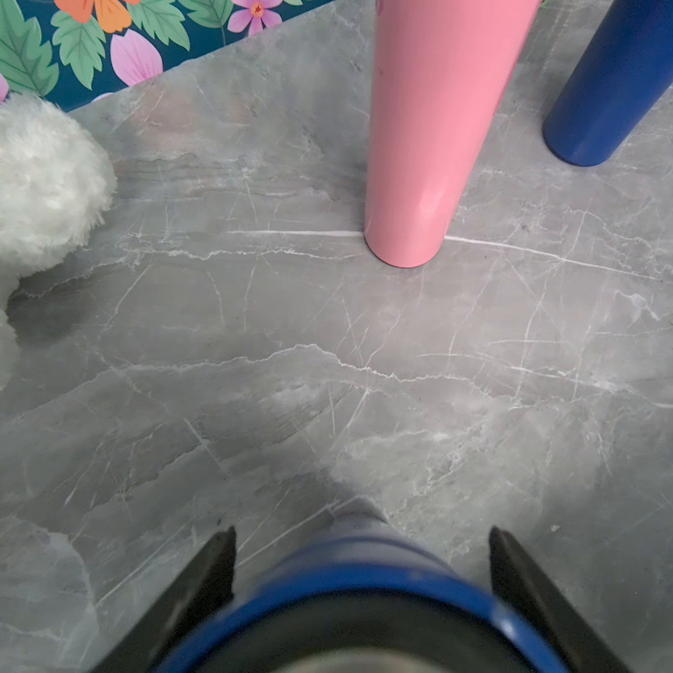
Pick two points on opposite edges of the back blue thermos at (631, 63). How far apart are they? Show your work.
Actual size ≈ 6.1 cm
Edge pixels: (595, 33), (664, 91)
Apparent size = √((664 - 595)² + (91 - 33)²) = 90 px
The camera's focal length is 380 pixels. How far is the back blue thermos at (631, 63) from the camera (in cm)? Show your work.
Depth = focal length · actual size / apparent size = 380 · 6.1 / 90 = 25.8 cm
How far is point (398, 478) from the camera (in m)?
0.25
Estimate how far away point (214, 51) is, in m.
0.35
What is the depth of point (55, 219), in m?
0.22
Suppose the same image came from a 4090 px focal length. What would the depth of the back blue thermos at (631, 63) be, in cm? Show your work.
Depth = focal length · actual size / apparent size = 4090 · 6.1 / 90 = 277.2 cm
